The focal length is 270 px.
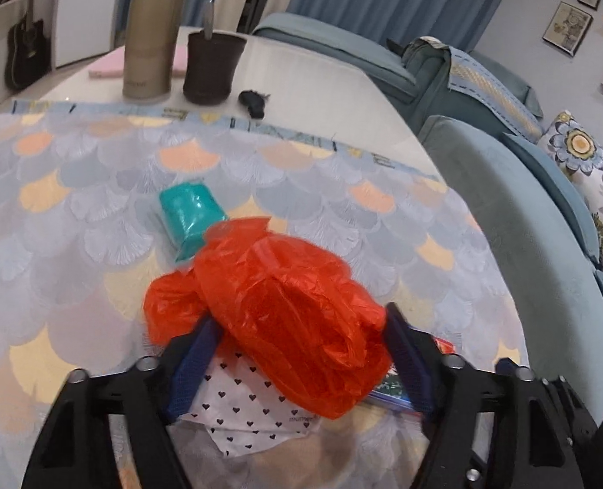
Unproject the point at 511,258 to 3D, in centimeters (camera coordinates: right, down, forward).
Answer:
(51.1, 3.7, 50.6)

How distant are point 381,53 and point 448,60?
470mm

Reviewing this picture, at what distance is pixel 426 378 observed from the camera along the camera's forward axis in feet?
0.221

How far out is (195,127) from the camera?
0.830ft

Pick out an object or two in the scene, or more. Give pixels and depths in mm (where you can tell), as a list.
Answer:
- teal packet [190,219]: 157 mm
- beige flask [151,37]: 198 mm
- teal chair [521,267]: 473 mm
- crumpled red plastic bag [286,314]: 92 mm
- dark cup [212,67]: 257 mm
- scale-patterned cloth [64,236]

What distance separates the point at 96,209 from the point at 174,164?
81mm

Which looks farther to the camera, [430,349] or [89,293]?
[89,293]

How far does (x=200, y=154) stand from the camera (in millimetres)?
229

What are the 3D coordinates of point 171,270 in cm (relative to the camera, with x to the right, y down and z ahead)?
(-8.3, 1.7, 15.7)

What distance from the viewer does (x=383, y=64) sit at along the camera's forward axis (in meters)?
0.868

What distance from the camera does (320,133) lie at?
33.4 cm

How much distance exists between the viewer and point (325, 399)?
0.095 m

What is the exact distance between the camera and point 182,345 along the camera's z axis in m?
0.081

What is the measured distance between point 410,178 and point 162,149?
307mm

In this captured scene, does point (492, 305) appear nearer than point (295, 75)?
Yes

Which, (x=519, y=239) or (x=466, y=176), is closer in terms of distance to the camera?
(x=519, y=239)

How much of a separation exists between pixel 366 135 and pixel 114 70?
0.435m

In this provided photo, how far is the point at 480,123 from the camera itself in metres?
0.803
